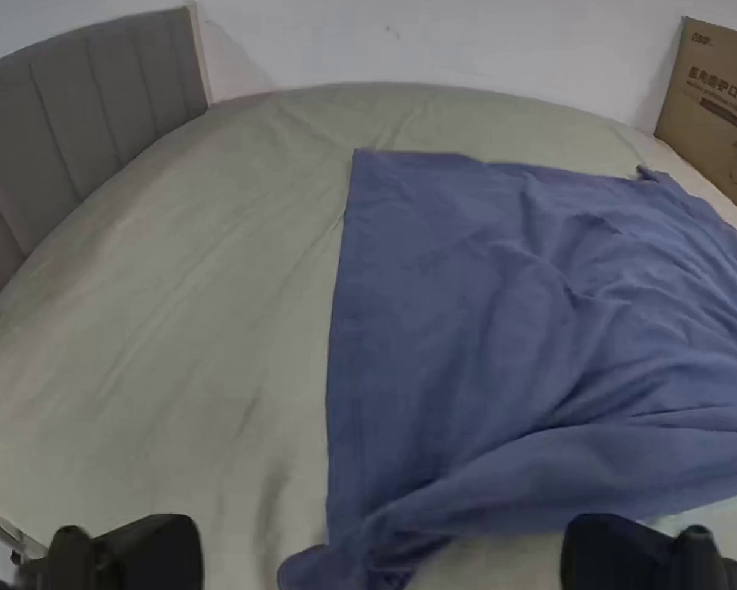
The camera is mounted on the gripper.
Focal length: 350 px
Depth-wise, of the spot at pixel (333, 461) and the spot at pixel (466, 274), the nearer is the spot at pixel (333, 461).
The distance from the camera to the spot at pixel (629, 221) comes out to 13.4 inches.
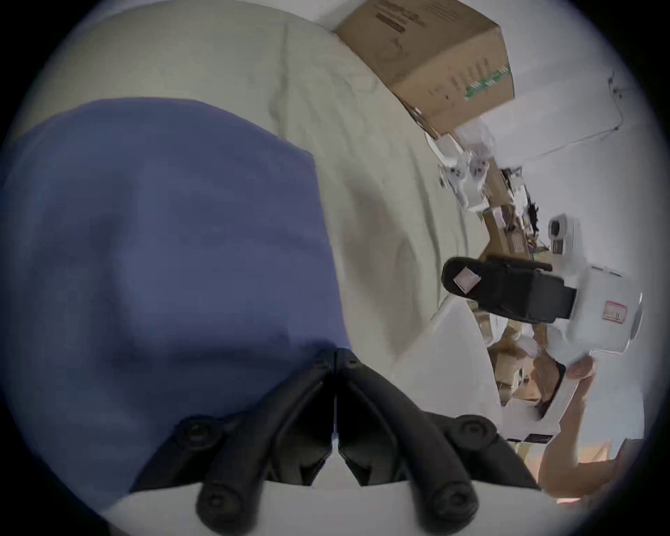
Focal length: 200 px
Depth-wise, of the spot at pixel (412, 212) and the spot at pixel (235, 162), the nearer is the spot at pixel (235, 162).
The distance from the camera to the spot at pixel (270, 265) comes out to 4.5 inches.
